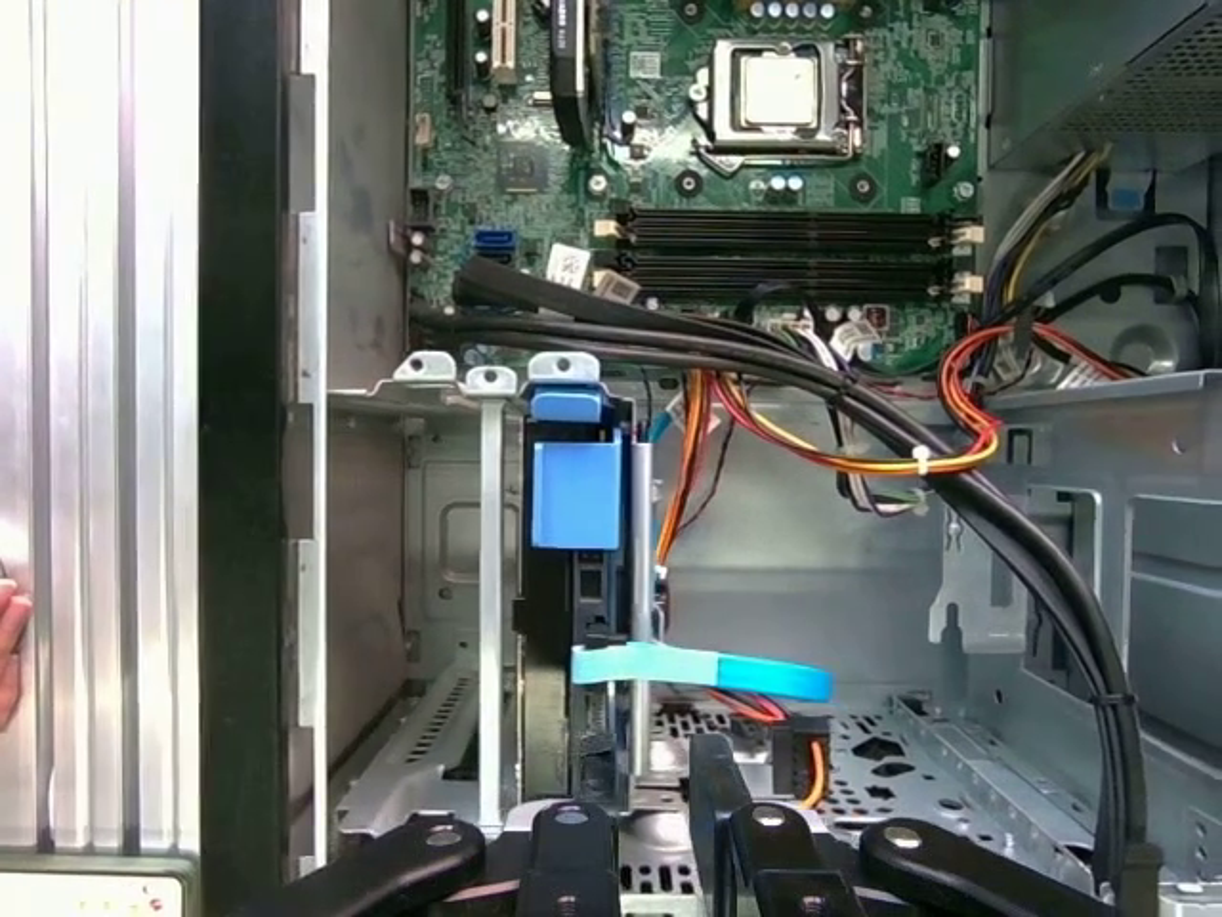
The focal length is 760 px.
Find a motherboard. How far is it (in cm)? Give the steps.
Location: (663, 153)
Opposite edges: (410, 178), (977, 186)
Apparent size = √((977 - 410)² + (186 - 178)²) = 567 px
Physical size ≈ 24.4 cm
Distance from the camera = focal length · physical size / apparent size = 760 · 24.4 / 567 = 32.7 cm
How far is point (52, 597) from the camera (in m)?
0.345
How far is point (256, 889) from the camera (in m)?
0.171
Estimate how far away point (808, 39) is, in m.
0.320
